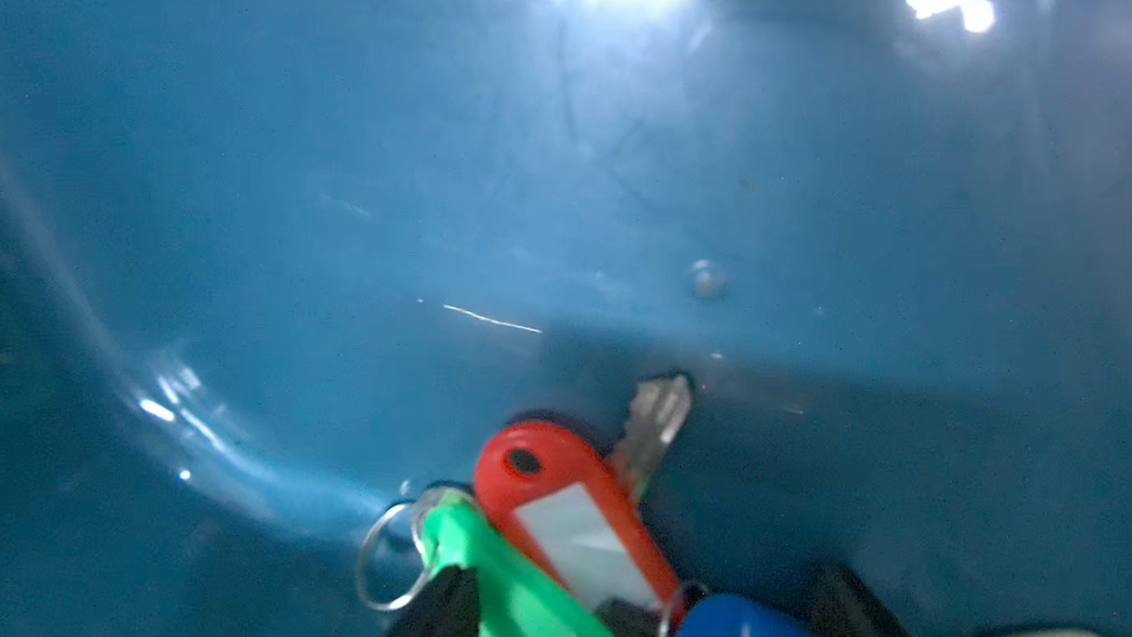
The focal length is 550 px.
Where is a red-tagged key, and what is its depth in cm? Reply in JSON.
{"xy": [550, 495], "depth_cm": 9.4}
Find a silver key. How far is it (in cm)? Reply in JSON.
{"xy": [659, 407], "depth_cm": 8.8}
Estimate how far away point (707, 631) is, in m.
0.091
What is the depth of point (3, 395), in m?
0.097
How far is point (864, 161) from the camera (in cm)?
6.8
